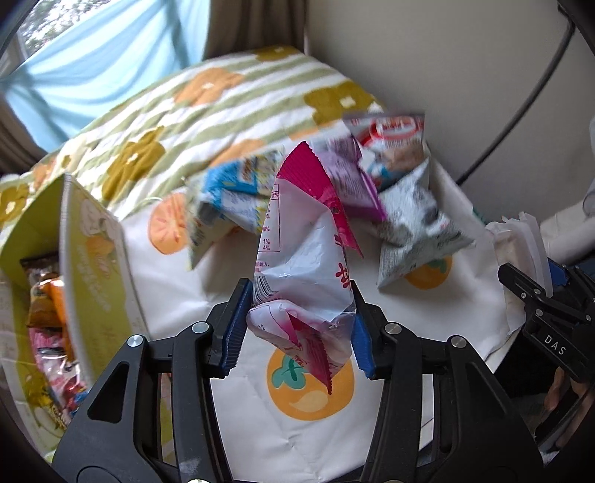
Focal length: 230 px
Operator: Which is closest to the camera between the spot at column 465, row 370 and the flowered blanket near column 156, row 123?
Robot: spot at column 465, row 370
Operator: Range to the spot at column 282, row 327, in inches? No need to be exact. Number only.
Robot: 4
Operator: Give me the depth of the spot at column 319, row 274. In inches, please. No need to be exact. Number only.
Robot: 4
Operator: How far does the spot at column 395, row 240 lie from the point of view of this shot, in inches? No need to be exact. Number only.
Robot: 9
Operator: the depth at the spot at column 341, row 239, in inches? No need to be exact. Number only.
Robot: 4
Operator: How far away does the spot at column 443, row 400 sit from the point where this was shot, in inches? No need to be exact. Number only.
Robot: 2
